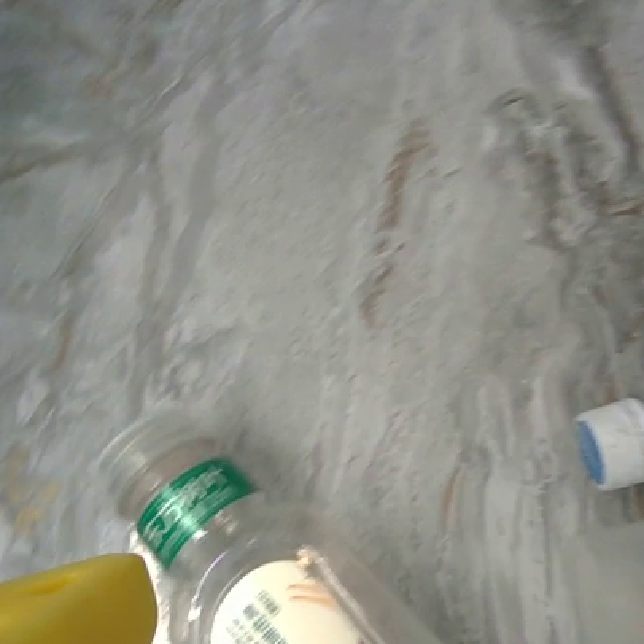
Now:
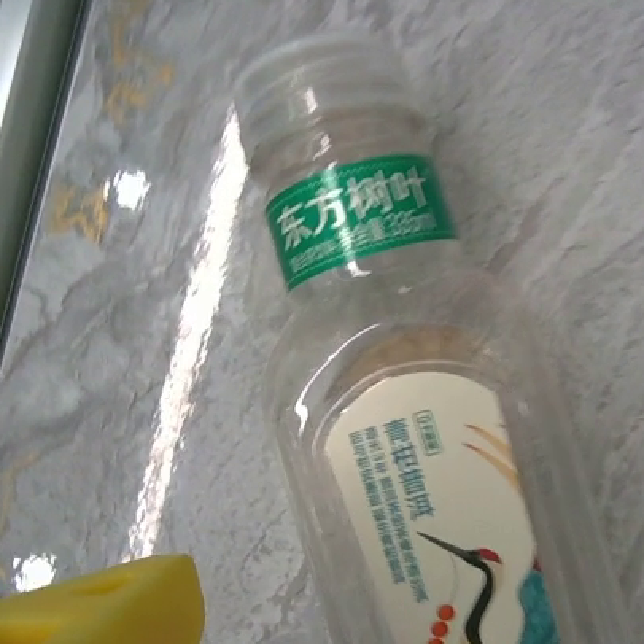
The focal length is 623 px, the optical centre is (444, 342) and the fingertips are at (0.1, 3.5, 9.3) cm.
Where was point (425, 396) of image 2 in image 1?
[258, 583]
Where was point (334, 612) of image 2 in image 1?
out of view
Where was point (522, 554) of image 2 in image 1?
[352, 643]
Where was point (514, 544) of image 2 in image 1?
[345, 640]
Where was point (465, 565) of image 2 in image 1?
out of view
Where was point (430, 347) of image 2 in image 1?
[253, 554]
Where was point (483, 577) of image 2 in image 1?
out of view
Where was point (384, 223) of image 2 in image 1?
[204, 503]
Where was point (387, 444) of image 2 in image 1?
[248, 622]
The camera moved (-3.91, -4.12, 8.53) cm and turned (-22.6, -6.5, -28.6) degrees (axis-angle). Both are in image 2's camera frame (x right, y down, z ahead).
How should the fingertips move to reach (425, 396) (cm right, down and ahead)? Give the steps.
Match in image 1: (258, 583)
Lens distortion: small
Without the rotation = (258, 583) rotated by (22.6, 6.5, 28.6) degrees = (310, 241)
Disparity in y = 241 - 396 = -155 px
Pixels from centre = 241 - 342 = -101 px
Depth = (focal length · move down - pixels from centre · move ahead) / disparity = (623 · (-4.12) - (-101) · 8.53) / (-155) = (-2566.76 - (-861.53)) / (-155) = -1705.23 / (-155) = 11.0 cm
Right of the camera = (x - centre x) · depth / focal length = (425 - 444) · 11.0 / 623 = -0.3 cm
Down from the camera = (y - centre y) · depth / focal length = (396 - 342) · 11.0 / 623 = 1.0 cm
From the fingertips = (right, down, depth) - fingertips = (-0.3, 1.0, 11.0) - (0.1, 3.5, 9.3) = (-0.4, -2.5, 1.7) cm
Would closing now pinch that exact spot? no
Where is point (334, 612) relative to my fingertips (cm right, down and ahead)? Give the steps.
Match in image 1: out of view, so can't triangulate
Depth by eye ≈ 11.6 cm
Right of the camera = (x - centre x) · depth / focal length = (334 - 444) · 11.6 / 623 = -2.0 cm
Down from the camera = (y - centre y) · depth / focal length = (612 - 342) · 11.6 / 623 = 5.0 cm
From the fingertips = (right, down, depth) - fingertips = (-2.0, 5.0, 11.6) - (0.1, 3.5, 9.3) = (-2.1, 1.5, 2.3) cm
Would closing now pinch that exact spot? no
